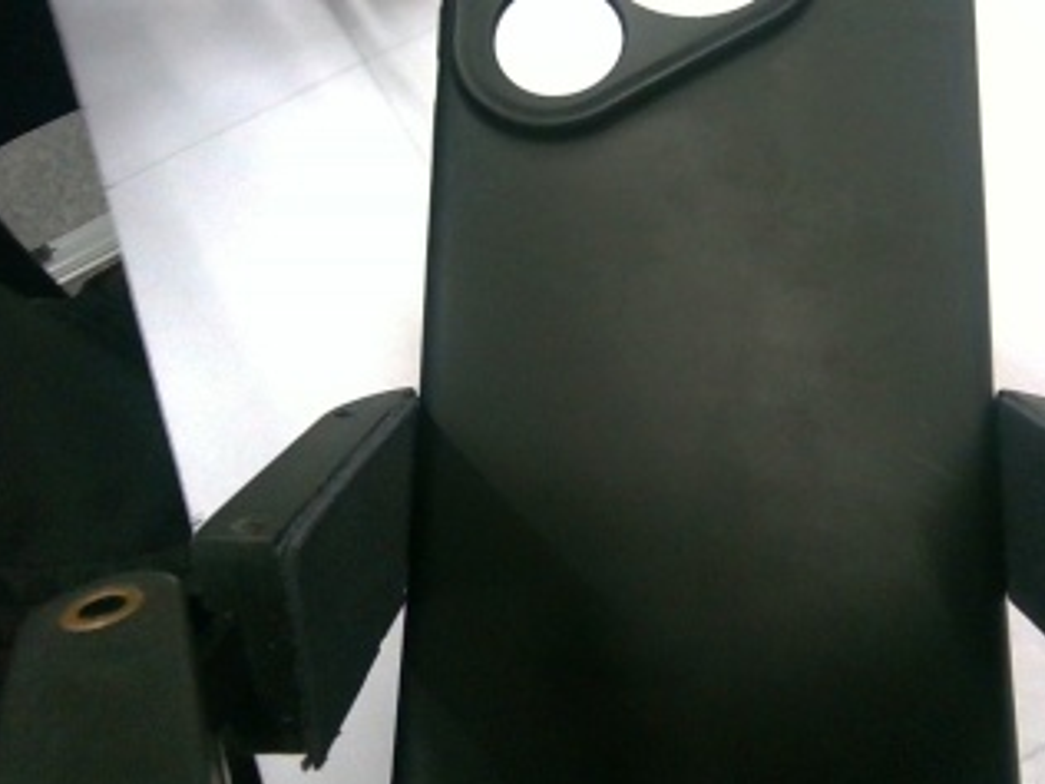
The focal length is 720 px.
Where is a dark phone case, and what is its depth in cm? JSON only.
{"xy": [706, 613], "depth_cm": 8.0}
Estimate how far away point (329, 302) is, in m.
0.230
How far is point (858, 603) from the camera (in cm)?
8.0
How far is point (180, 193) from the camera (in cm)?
26.0
